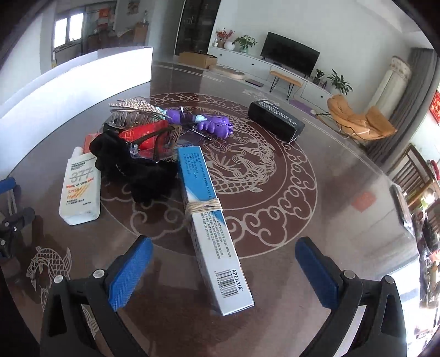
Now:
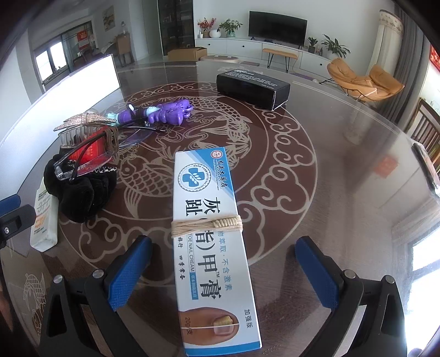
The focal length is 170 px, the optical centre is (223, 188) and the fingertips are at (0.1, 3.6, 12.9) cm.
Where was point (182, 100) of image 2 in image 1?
[225, 117]
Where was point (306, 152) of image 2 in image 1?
[311, 180]
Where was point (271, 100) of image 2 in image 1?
[292, 135]
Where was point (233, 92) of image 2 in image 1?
[262, 121]
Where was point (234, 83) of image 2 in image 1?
[264, 114]
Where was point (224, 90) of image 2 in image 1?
[253, 116]
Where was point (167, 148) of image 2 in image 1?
[215, 155]
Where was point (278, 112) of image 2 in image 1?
[293, 145]
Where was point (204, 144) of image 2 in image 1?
[243, 159]
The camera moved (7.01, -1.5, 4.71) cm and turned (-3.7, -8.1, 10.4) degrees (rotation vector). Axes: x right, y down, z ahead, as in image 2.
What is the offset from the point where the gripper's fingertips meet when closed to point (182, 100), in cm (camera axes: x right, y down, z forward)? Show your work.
In image 1: (225, 117)
Lens distortion: too large to triangulate
Depth ≈ 19.6 cm
Right of the camera ≈ -5.3 cm
Down from the camera ≈ -11.5 cm
From the fingertips = (right, down, depth) − fingertips = (-5.3, -11.5, 19.6) − (0.1, 3.6, 12.9) = (-5.4, -15.1, 6.7) cm
Between the fingers? no
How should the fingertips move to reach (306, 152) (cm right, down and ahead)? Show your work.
In image 1: (311, 180)
Lens distortion: too large to triangulate
Depth ≈ 16.7 cm
Right of the camera ≈ 9.2 cm
Down from the camera ≈ -3.9 cm
From the fingertips = (right, down, depth) − fingertips = (9.2, -3.9, 16.7) − (0.1, 3.6, 12.9) = (9.1, -7.5, 3.8) cm
Between the fingers? no
